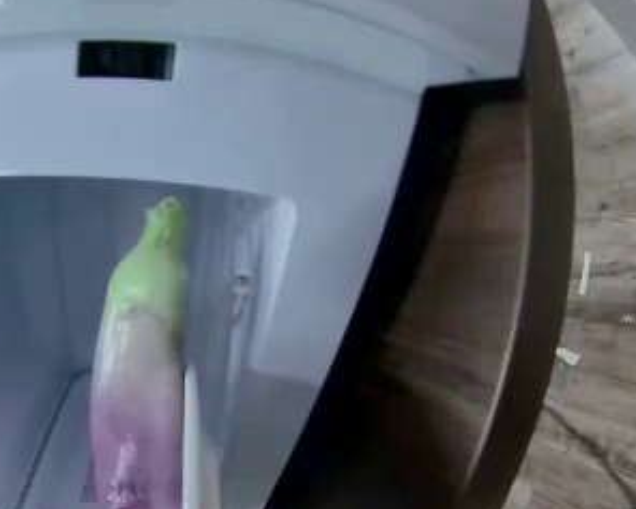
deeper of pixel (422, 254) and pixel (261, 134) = Pixel (422, 254)
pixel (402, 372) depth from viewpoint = 11.3 centimetres
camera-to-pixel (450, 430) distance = 8.8 centimetres
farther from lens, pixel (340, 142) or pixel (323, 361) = Pixel (323, 361)
